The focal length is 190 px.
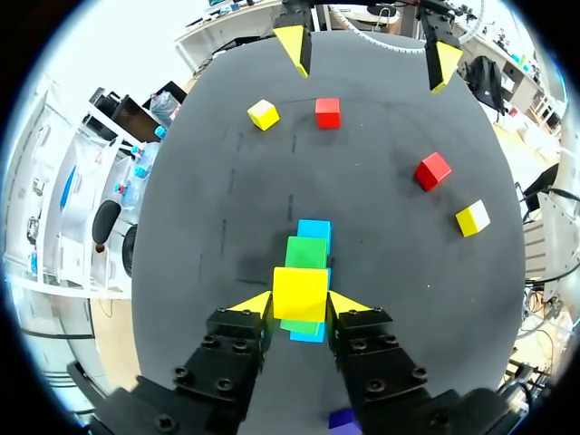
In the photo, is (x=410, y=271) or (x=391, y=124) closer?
(x=410, y=271)

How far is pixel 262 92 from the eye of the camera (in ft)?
0.930

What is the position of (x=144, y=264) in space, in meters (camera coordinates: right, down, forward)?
(-0.264, 0.073, 0.241)

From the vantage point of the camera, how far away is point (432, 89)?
80 millimetres

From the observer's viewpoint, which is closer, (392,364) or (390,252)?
(392,364)

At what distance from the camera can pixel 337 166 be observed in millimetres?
219

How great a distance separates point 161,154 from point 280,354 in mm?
407

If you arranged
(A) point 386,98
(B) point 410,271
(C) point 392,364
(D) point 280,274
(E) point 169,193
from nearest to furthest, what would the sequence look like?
(C) point 392,364 < (D) point 280,274 < (B) point 410,271 < (A) point 386,98 < (E) point 169,193

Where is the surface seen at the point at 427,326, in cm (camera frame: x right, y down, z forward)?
(14.3, 11.7, 15.3)

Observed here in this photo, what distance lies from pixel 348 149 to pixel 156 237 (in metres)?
0.319

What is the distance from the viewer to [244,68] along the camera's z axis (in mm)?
329

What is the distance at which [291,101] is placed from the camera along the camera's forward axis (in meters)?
0.263

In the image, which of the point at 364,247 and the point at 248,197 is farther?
the point at 248,197

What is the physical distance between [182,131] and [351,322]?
0.412 metres

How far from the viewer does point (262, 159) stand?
0.241 metres

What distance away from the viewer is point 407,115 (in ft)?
0.725

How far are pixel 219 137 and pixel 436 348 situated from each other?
1.404 feet

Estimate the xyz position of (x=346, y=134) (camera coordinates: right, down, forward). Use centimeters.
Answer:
(6.3, -11.5, 22.9)

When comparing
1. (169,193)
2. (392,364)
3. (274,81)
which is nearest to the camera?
(392,364)

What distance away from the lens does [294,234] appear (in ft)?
0.684

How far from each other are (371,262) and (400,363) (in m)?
0.145

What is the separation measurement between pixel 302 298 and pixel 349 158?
0.180 meters

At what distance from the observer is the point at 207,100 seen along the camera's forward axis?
1.035ft
